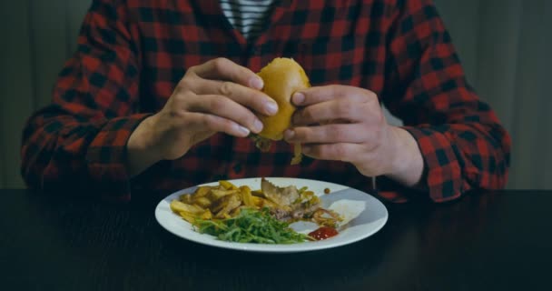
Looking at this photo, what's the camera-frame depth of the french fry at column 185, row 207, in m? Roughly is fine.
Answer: That's 0.92 meters.
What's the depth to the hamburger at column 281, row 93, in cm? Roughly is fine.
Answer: 88 centimeters or so.
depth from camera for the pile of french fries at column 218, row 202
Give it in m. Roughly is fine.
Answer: Somewhere near 0.93 meters.
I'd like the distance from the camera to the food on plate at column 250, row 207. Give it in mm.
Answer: 935 millimeters from the camera.
